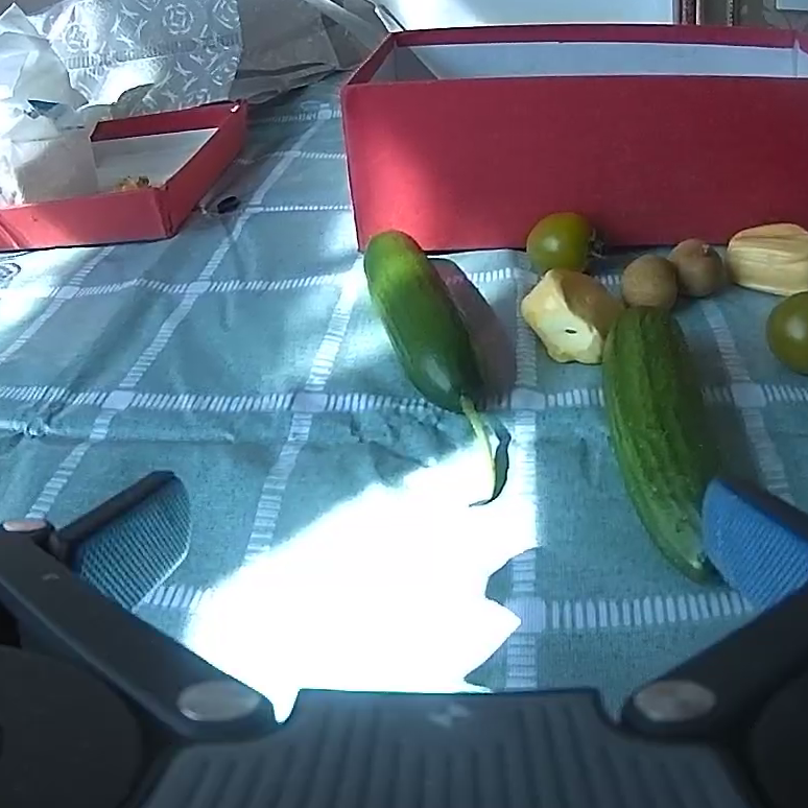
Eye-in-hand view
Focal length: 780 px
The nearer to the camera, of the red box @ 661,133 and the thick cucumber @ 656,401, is the thick cucumber.
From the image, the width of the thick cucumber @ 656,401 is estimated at 3.2 centimeters.
